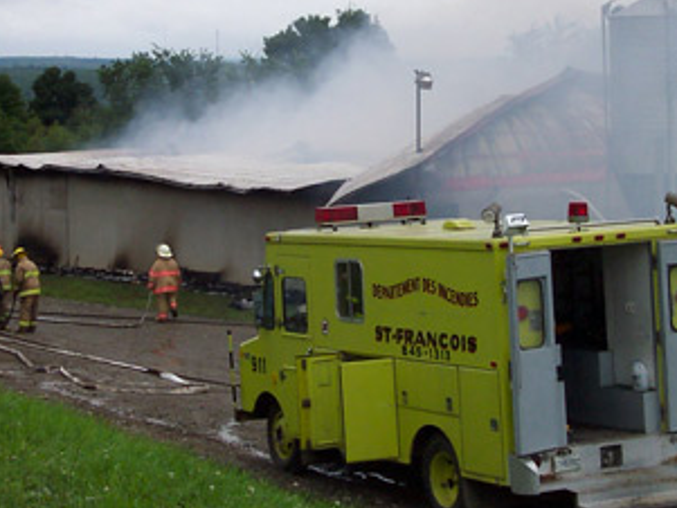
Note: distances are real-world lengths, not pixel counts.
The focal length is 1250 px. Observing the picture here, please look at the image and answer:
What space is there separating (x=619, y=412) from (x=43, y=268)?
87.4 feet

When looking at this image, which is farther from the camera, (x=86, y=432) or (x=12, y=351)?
(x=12, y=351)

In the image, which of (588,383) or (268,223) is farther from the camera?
(268,223)

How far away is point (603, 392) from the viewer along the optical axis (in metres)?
12.2

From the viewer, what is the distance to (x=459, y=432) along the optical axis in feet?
37.1

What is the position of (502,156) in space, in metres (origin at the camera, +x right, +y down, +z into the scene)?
(3.75, -2.24, 28.66)

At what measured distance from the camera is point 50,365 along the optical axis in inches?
839

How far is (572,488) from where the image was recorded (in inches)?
432

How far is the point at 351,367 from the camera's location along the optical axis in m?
12.0

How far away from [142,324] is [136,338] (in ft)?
5.86

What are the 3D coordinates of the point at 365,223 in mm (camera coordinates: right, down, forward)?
(285, -323, 13289)

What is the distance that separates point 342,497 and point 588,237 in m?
3.69

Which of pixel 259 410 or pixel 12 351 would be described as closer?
pixel 259 410

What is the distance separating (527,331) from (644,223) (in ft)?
5.89

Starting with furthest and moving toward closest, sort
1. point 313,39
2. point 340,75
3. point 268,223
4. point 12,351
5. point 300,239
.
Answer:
point 313,39 > point 340,75 > point 268,223 > point 12,351 > point 300,239

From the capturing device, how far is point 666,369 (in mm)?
11390

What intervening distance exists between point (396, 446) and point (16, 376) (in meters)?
9.78

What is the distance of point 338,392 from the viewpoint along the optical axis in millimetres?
12203

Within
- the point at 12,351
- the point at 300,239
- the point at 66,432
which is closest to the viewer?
the point at 66,432

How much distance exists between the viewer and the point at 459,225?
476 inches

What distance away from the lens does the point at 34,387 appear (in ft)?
62.8

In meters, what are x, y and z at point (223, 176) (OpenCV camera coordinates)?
(-2.89, -1.95, 31.49)

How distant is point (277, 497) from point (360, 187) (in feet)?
52.4
